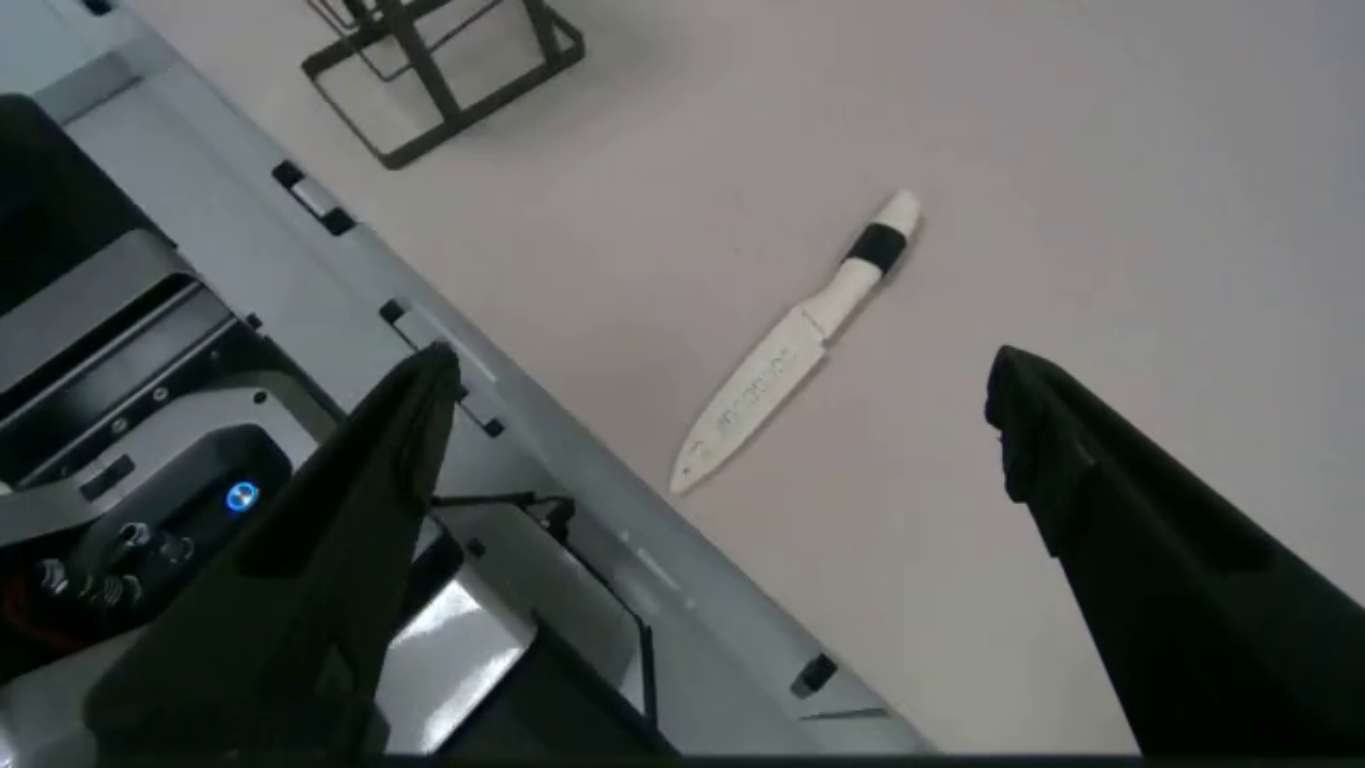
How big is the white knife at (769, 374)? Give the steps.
Physical size ≈ 16.9 cm
Endpoints: (669, 485), (920, 208)
Size in pixels = √((920 - 669)² + (485 - 208)²) = 374 px
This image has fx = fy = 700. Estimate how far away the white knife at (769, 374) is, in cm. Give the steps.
Depth = focal length × physical size / size in pixels = 700 × 16.9 / 374 = 31.6 cm
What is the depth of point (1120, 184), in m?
0.32
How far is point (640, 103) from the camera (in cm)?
38.1
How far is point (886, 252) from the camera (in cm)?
30.6
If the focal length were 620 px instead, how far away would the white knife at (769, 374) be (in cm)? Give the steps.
Depth = focal length × physical size / size in pixels = 620 × 16.9 / 374 = 28.0 cm
